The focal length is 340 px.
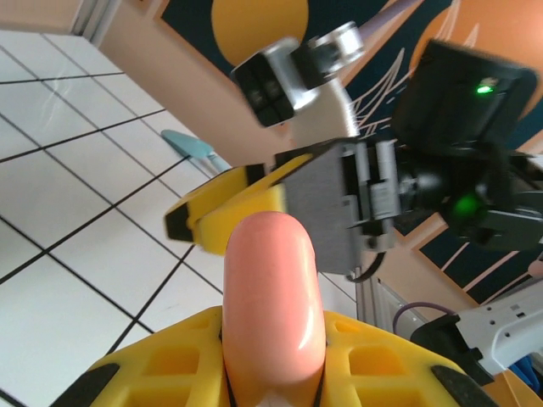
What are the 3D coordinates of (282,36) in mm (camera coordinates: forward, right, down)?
(604, 24, -307)

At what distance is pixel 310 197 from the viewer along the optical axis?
0.462ft

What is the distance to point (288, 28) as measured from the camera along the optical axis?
1.960 ft

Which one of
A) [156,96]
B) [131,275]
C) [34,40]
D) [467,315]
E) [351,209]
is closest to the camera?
[351,209]

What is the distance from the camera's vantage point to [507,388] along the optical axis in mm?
600

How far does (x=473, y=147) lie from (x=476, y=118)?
0.082 feet

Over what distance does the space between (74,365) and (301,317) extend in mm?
264

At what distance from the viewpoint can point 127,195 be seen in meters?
0.413

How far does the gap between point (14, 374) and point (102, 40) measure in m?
0.635

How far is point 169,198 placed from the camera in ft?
1.510

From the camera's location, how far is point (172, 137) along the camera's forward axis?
0.561 m

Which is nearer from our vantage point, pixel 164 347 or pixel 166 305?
pixel 164 347

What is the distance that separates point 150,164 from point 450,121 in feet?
1.308

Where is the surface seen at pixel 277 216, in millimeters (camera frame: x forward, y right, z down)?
(77, 2, 3)

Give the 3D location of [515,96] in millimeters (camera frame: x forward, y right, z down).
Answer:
(204, 151, -67)

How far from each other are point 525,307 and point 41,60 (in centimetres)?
70.7

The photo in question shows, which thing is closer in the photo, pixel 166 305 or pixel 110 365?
pixel 110 365

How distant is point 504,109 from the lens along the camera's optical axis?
0.685 ft

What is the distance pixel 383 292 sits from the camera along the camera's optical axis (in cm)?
72.4

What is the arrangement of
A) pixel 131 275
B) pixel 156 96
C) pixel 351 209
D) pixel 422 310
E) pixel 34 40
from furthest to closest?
pixel 422 310 → pixel 156 96 → pixel 34 40 → pixel 131 275 → pixel 351 209

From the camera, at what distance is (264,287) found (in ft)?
0.211

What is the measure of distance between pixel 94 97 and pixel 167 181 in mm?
177

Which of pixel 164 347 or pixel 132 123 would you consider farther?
pixel 132 123
